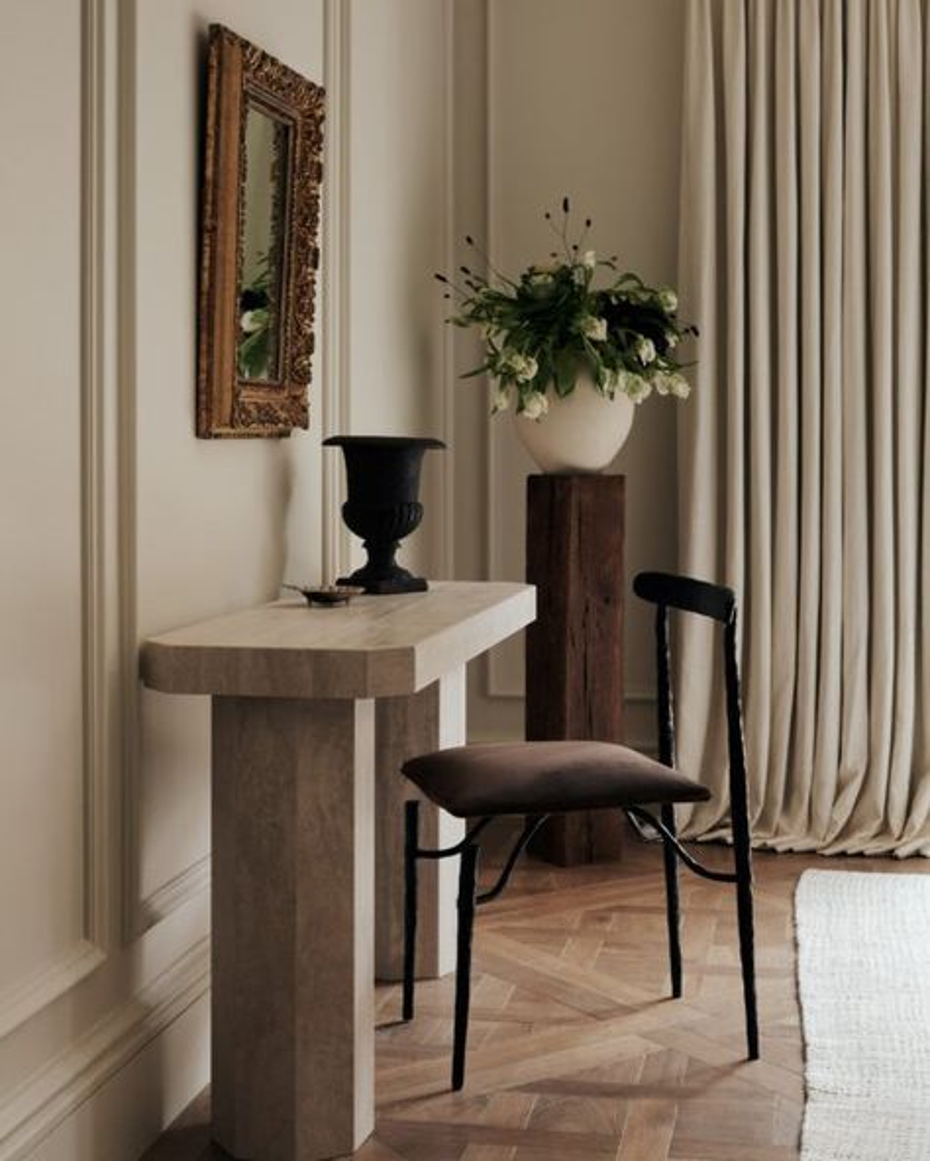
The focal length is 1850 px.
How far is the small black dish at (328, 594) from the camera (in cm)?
345.3
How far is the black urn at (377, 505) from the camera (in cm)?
369.3
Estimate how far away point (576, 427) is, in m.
4.793
